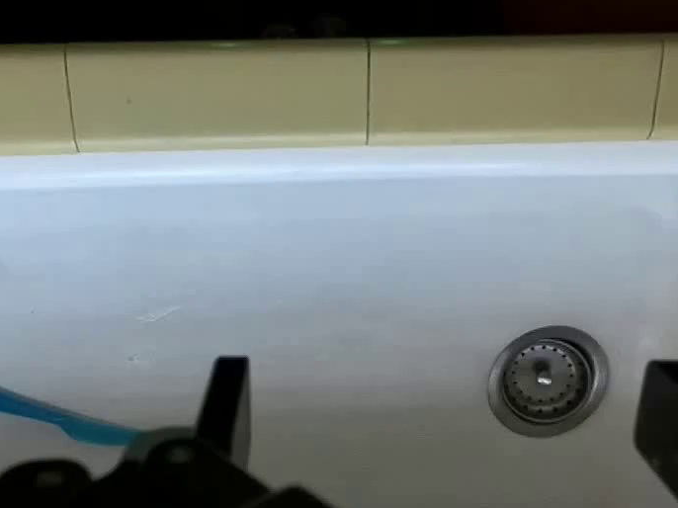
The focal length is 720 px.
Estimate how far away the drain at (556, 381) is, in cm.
67.1
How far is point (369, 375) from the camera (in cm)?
64.8
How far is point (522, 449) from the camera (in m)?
0.688
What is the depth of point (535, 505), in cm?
71.1
